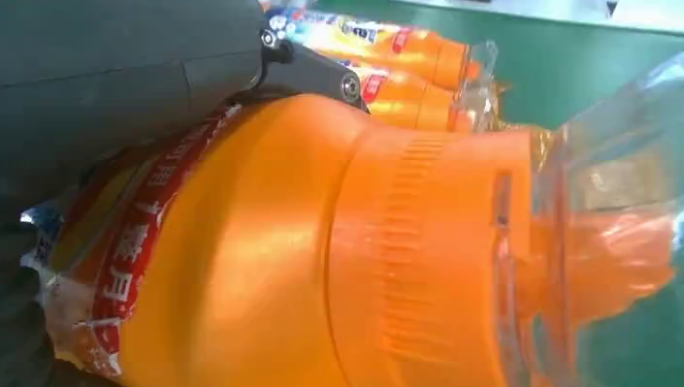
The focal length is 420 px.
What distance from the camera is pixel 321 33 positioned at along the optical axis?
0.438 meters

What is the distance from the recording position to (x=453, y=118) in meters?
0.341

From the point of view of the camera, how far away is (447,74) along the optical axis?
1.325 feet

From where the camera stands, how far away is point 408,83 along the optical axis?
0.345m

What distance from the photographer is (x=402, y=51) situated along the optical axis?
41.6 cm

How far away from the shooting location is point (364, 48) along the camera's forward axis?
0.423 metres
